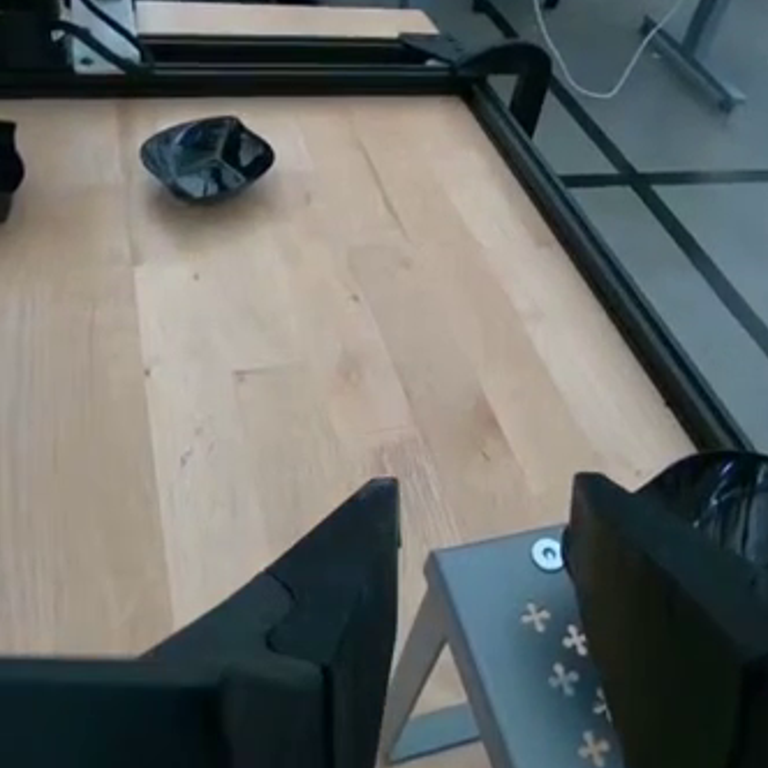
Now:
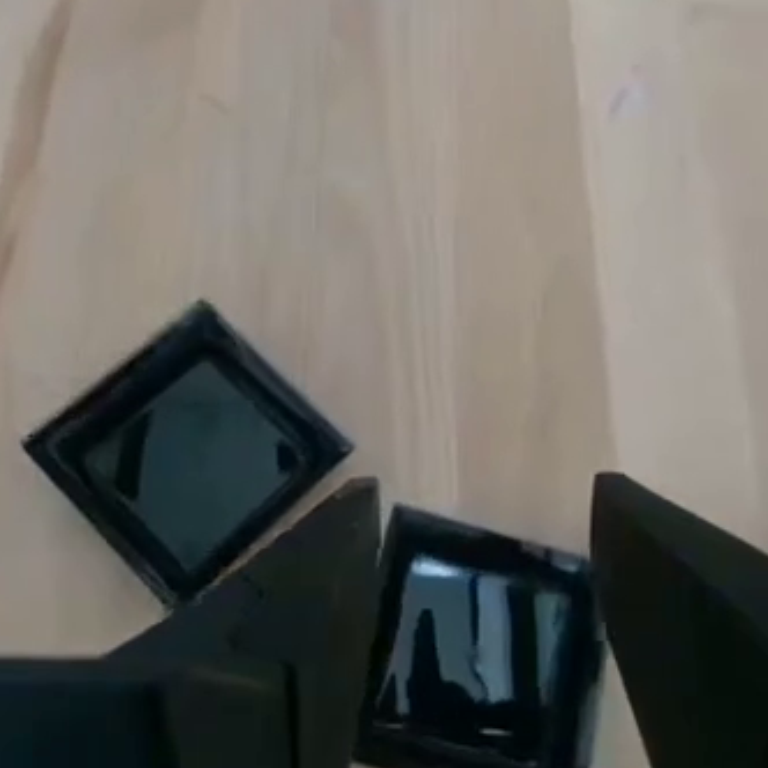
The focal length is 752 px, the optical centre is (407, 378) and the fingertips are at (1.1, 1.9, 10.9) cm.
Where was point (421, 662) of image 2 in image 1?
out of view
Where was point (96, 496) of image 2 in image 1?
out of view
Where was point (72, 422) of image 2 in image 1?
out of view
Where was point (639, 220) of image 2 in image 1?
[203, 548]
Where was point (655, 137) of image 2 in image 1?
[214, 479]
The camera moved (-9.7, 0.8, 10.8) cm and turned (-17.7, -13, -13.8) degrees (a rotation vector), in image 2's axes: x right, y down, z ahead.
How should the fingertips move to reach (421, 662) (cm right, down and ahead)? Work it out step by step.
Match in image 1: out of view, so can't triangulate
Depth ≈ 19.3 cm
Right of the camera = (x - centre x) * depth / focal length = (421 - 407) * 19.3 / 752 = 0.4 cm
Down from the camera = (y - centre y) * depth / focal length = (662 - 378) * 19.3 / 752 = 7.3 cm
Offset = (right, down, depth) - fingertips = (0.4, 7.3, 19.3) - (1.1, 1.9, 10.9) = (-0.7, 5.4, 8.4) cm
Between the fingers? no
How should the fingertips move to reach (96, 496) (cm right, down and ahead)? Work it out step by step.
Match in image 1: out of view, so can't triangulate
Depth ≈ 19.8 cm
Right of the camera = (x - centre x) * depth / focal length = (96 - 407) * 19.8 / 752 = -8.2 cm
Down from the camera = (y - centre y) * depth / focal length = (496 - 378) * 19.8 / 752 = 3.1 cm
Offset = (right, down, depth) - fingertips = (-8.2, 3.1, 19.8) - (1.1, 1.9, 10.9) = (-9.3, 1.2, 8.9) cm
Between the fingers? no
